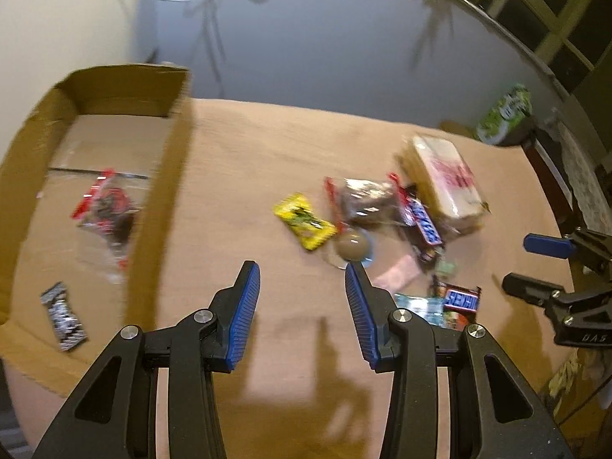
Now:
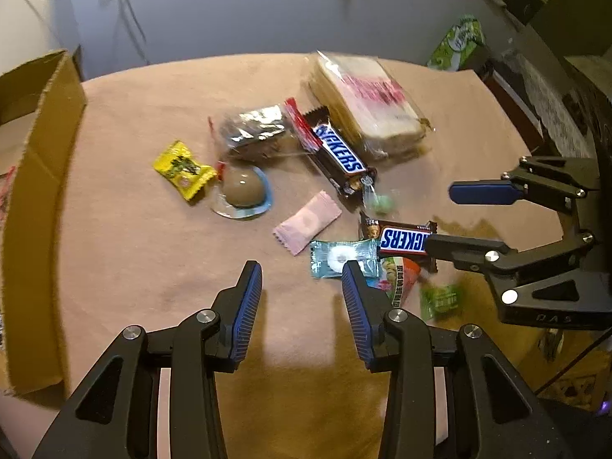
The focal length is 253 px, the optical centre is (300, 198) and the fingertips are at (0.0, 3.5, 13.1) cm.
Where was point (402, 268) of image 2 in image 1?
[456, 321]
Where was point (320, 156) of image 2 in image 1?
[412, 227]
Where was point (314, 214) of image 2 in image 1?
[400, 272]
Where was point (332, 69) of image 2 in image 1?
[423, 150]
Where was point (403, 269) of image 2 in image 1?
[457, 322]
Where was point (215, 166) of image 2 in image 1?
[335, 224]
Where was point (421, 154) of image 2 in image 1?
[477, 230]
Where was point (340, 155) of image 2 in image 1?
[425, 228]
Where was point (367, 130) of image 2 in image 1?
[447, 211]
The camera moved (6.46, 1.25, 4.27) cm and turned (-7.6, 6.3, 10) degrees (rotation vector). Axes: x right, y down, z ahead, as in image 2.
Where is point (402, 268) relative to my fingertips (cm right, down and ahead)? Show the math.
In image 1: (456, 321)
Lens distortion: too large to triangulate
Depth by eye ≈ 16.1 cm
Right of the camera ≈ 7.1 cm
Down from the camera ≈ 4.9 cm
Offset = (right, down, depth) - fingertips = (7.1, 4.9, 16.1) - (0.0, 3.5, 13.1) = (7.1, 1.4, 3.0) cm
Would closing now pinch that exact spot? no
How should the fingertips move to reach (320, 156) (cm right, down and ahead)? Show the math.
In image 1: (412, 227)
Lens distortion: too large to triangulate
Depth by eye ≈ 19.0 cm
Right of the camera = (x - centre x) · depth / focal length = (320 - 300) · 19.0 / 253 = 1.5 cm
Down from the camera = (y - centre y) · depth / focal length = (156 - 198) · 19.0 / 253 = -3.2 cm
Offset = (right, down, depth) - fingertips = (1.5, -3.2, 19.0) - (0.0, 3.5, 13.1) = (1.5, -6.7, 5.9) cm
Would closing now pinch that exact spot? no
